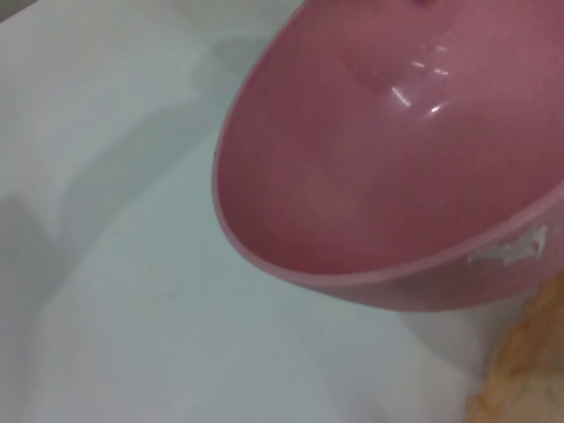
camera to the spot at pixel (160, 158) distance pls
roughly 0.377m
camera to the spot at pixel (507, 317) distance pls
roughly 0.249m
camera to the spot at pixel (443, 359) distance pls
roughly 0.247m
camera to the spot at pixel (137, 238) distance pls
roughly 0.342m
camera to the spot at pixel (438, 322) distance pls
roughly 0.257m
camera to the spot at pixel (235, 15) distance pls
roughly 0.448m
